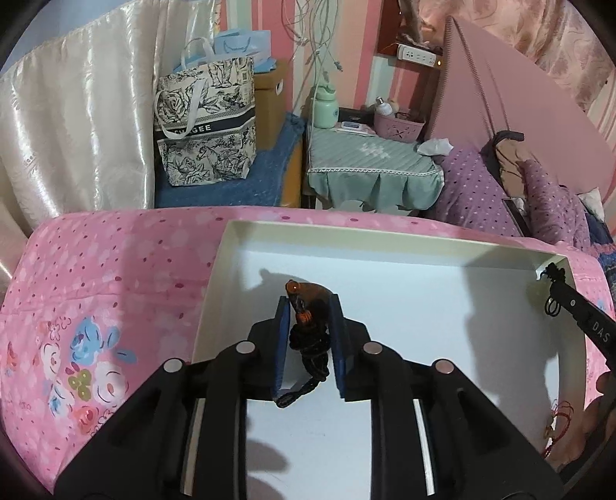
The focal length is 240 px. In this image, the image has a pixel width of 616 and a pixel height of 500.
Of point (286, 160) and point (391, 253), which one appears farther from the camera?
point (286, 160)

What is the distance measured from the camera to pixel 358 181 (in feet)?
2.338

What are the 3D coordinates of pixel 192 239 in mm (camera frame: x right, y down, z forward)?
(-88, -5, 166)

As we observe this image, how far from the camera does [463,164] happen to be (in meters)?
0.672

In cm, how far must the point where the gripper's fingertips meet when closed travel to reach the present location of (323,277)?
3.1

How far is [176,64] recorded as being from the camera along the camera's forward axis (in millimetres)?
432

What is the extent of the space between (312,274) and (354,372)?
0.305ft

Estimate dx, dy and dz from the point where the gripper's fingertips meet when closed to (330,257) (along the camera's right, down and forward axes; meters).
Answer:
(0.015, -0.027, 0.030)

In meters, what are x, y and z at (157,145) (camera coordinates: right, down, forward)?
(-0.398, -0.266, 0.498)

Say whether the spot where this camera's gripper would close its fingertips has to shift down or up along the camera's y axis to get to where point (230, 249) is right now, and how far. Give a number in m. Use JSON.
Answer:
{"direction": "up", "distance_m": 0.033}

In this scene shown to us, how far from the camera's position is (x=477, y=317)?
142 mm

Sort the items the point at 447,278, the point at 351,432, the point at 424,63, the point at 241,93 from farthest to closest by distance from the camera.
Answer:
the point at 424,63 → the point at 241,93 → the point at 447,278 → the point at 351,432

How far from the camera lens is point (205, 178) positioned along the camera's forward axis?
0.588 metres

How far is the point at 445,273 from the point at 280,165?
24.11 inches

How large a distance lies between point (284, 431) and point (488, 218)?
2.469 feet

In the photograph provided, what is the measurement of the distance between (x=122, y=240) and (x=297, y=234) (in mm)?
154

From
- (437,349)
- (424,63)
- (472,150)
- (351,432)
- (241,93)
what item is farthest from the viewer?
(472,150)

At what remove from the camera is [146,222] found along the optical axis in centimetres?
17.2

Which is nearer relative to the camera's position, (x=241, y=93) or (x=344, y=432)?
(x=344, y=432)

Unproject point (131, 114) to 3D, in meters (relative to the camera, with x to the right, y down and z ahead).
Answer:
(-0.305, -0.227, 0.278)

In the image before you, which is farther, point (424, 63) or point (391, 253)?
point (424, 63)

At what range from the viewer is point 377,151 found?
753 millimetres

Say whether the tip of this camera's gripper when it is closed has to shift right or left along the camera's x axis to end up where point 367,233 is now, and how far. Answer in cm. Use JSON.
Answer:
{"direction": "right", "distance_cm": 3.6}

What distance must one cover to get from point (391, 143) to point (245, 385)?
0.910 metres

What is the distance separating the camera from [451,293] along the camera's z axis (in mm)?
153

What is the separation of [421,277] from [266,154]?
25.62 inches

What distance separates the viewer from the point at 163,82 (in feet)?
1.188
